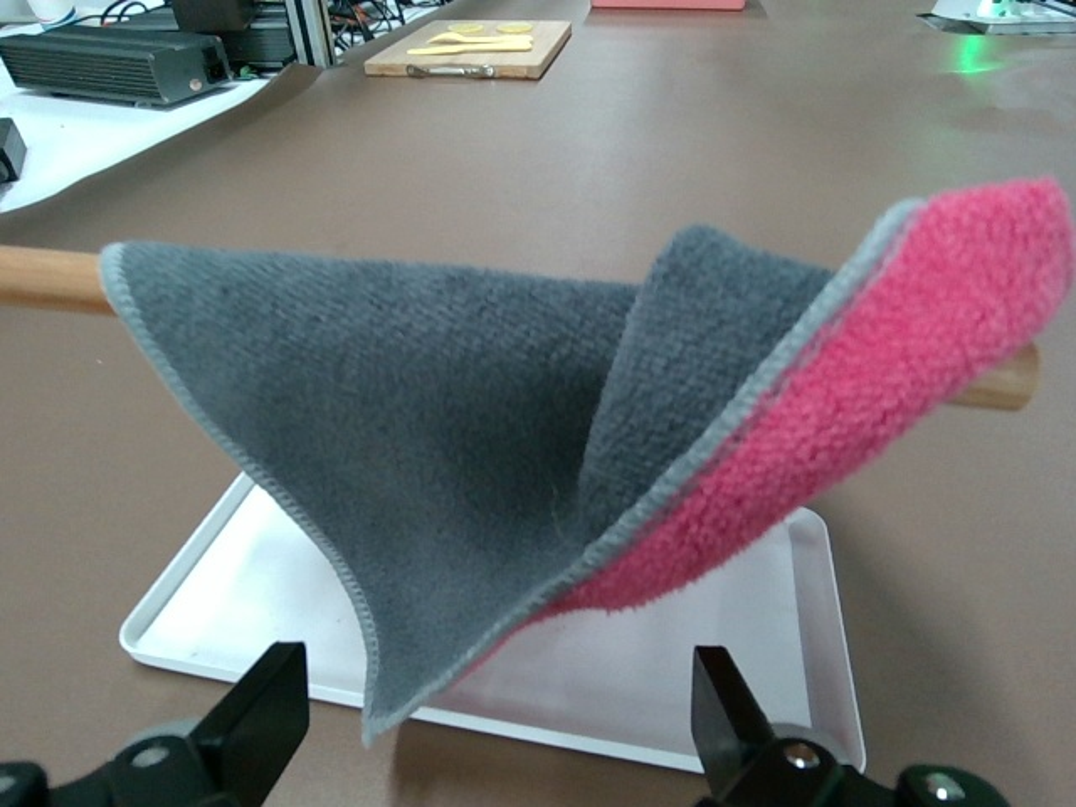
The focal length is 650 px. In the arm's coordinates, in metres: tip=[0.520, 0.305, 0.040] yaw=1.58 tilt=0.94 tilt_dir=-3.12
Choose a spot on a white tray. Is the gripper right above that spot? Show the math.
White tray: pixel (592, 681)
Spot straight below the gripper: (502, 657)
Offset right in the picture ≈ 0.024 m
Offset up in the picture ≈ 0.017 m (measured parallel to the ground, though from here the point appears below the landing spot)
Picture right, in the arm's axes = (cos(yaw), sin(yaw)) = (cos(1.58), sin(1.58)) = (-0.009, 1.000)
Picture up, in the arm's axes = (-sin(yaw), cos(yaw)) = (-1.000, -0.009)
Move = offset right × picture right + offset up × picture up = 0.024 × (-0.009, 1.000) + 0.017 × (-1.000, -0.009) = (-0.017, 0.024) m
Target = tip + move = (0.520, 0.305) + (-0.017, 0.024) = (0.503, 0.329) m
Length of the move = √((-0.017)² + 0.024²) = 0.029 m
Lined up (within 0.02 m)? 0.029 ≥ 0.02, so no
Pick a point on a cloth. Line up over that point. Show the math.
Cloth: pixel (501, 449)
Spot straight below the gripper: (502, 657)
Offset right in the picture ≈ 0.003 m
Offset up in the picture ≈ 0.022 m
Picture right, in the arm's axes = (cos(yaw), sin(yaw)) = (cos(1.58), sin(1.58)) = (-0.009, 1.000)
Picture up, in the arm's axes = (-sin(yaw), cos(yaw)) = (-1.000, -0.009)
Move = offset right × picture right + offset up × picture up = 0.003 × (-0.009, 1.000) + 0.022 × (-1.000, -0.009) = (-0.022, 0.003) m
Target = tip + move = (0.520, 0.305) + (-0.022, 0.003) = (0.498, 0.308) m
Length of the move = √((-0.022)² + 0.003²) = 0.022 m
Lined up to begin with (within 0.02 m)? 0.022 ≥ 0.02, so no
